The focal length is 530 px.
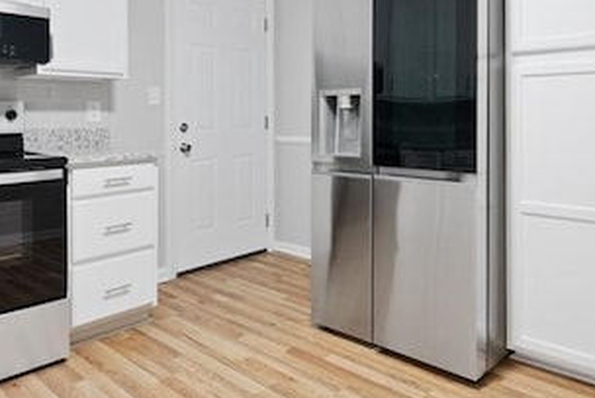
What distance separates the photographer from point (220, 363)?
2.60 meters

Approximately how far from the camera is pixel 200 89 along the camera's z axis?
12.6 ft

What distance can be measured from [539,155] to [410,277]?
80 cm

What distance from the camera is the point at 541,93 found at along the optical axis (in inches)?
84.3

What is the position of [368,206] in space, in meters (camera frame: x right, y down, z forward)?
(0.36, 0.02, 2.60)

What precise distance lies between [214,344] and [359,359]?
2.39 ft

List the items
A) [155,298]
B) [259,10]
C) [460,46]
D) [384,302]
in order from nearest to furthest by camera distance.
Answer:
[460,46]
[384,302]
[155,298]
[259,10]

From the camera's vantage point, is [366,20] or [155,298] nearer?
[366,20]

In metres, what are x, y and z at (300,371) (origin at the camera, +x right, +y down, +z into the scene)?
(0.03, 0.74, 2.50)

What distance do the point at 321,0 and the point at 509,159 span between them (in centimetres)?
125

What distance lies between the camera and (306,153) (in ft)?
13.6

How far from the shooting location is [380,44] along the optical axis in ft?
7.99

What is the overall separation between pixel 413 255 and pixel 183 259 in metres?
1.99

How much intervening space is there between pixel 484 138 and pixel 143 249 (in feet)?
6.11

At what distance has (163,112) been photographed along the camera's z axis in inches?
144

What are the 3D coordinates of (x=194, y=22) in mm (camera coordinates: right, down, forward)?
(-736, -1289, 3736)

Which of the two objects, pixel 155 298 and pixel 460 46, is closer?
pixel 460 46

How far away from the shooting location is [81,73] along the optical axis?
2.86m

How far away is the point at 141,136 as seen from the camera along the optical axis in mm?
3571

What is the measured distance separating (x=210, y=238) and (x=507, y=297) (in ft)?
7.53

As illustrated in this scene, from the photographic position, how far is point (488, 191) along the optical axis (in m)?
2.25

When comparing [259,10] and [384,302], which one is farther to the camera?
[259,10]

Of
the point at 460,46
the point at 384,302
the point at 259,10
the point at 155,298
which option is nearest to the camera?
the point at 460,46
